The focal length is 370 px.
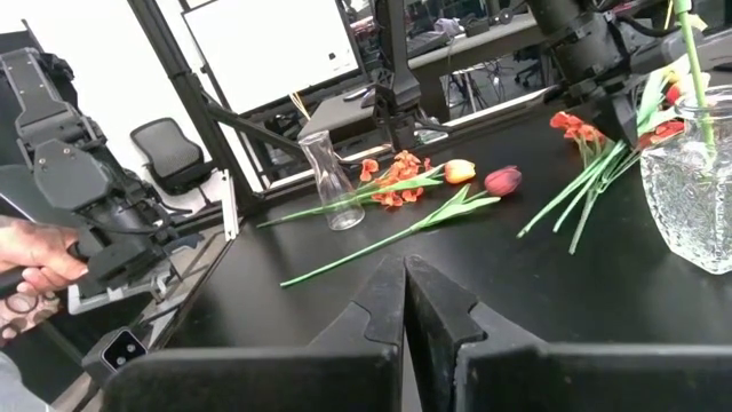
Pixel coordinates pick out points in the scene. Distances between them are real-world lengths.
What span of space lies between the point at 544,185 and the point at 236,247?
511 mm

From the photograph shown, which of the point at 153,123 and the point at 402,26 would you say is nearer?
the point at 402,26

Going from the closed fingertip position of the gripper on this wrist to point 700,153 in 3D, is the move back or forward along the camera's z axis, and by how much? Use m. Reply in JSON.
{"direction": "forward", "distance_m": 0.141}

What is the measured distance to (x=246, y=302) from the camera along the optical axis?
48.1 centimetres

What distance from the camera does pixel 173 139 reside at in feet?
11.502

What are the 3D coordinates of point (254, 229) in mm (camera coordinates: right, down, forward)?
(-225, 42, 709)

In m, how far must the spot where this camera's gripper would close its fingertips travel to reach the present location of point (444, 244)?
0.342

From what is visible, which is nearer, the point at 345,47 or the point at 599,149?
the point at 599,149

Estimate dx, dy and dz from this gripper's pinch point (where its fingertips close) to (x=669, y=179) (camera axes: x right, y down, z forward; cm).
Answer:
(20.9, -3.9, 16.2)

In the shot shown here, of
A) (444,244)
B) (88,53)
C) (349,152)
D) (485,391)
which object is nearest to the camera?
(485,391)

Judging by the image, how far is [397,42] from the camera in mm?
639

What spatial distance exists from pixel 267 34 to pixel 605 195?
136.31 inches

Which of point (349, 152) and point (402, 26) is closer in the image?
point (402, 26)

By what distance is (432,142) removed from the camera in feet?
2.443

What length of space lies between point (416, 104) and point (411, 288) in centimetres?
69.1

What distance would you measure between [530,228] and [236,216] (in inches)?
21.90

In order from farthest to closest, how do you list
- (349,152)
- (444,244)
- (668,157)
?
(349,152), (444,244), (668,157)

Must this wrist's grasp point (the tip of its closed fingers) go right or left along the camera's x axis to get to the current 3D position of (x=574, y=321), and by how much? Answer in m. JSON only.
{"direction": "right", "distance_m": 0.148}

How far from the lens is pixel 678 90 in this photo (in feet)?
1.483

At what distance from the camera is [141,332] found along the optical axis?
0.450 m

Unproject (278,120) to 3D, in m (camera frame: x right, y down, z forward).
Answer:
(-0.895, -0.827, 3.536)

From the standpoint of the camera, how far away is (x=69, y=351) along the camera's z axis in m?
2.022

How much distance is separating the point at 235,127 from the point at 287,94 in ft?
9.640

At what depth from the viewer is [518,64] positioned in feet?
9.746

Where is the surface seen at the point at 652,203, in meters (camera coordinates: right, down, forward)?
(0.228, -0.003, 0.298)

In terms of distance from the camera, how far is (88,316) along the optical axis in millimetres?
2159

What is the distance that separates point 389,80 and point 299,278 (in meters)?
0.395
